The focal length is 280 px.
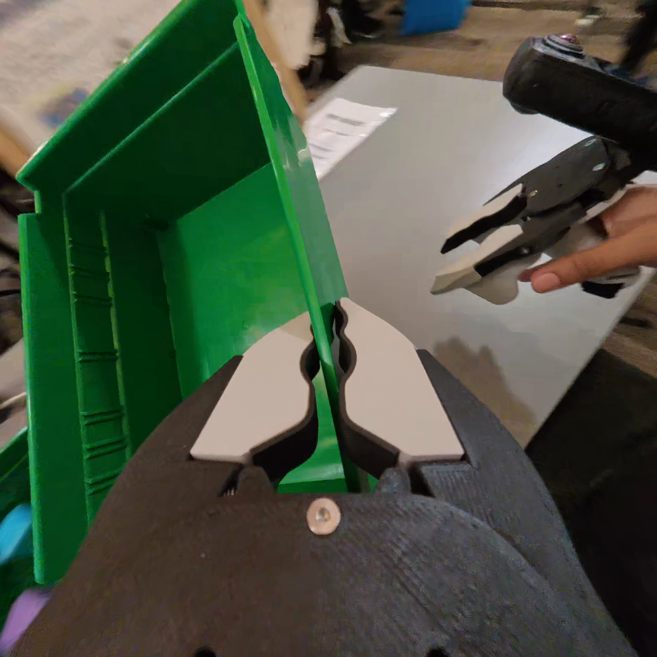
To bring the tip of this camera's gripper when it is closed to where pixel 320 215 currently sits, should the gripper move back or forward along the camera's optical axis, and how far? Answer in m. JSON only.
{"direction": "forward", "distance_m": 0.033}

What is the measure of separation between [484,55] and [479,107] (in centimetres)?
205.0

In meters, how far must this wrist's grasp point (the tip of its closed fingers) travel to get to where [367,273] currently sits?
0.301

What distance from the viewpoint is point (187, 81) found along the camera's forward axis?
0.176 m

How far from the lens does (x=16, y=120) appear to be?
277mm

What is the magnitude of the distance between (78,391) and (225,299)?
0.399 ft

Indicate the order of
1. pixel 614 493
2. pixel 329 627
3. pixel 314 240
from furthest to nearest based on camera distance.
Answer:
pixel 614 493 > pixel 314 240 > pixel 329 627

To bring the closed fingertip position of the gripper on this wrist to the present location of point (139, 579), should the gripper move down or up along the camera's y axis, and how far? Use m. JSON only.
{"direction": "down", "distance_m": 0.048}

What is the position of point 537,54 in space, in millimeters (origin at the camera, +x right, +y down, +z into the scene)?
(112, -148, 148)

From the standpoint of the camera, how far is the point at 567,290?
343mm

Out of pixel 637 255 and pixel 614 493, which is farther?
pixel 614 493

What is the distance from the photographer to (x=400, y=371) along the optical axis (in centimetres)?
8.8

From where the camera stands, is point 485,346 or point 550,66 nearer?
point 550,66

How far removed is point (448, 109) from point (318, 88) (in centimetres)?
223.9

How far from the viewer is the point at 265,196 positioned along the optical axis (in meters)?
0.240

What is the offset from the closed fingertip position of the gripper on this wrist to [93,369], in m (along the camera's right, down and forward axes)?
(-0.178, 0.041, 0.066)

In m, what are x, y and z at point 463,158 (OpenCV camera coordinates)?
(0.241, -0.303, 0.491)

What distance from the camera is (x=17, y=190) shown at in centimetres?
269.2

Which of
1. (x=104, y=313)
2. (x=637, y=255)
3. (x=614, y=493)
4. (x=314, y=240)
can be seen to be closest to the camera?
(x=314, y=240)

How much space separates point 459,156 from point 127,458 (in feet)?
2.071

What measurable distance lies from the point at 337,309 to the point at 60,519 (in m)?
0.219

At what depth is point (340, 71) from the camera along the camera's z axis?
2.140 m

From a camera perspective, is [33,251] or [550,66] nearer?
[550,66]

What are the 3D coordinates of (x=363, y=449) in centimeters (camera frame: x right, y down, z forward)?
(0.9, 3.1, 6.9)

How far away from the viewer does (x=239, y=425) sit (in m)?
0.071

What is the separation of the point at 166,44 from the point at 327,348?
200 millimetres

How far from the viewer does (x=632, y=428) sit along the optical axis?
1.011 ft
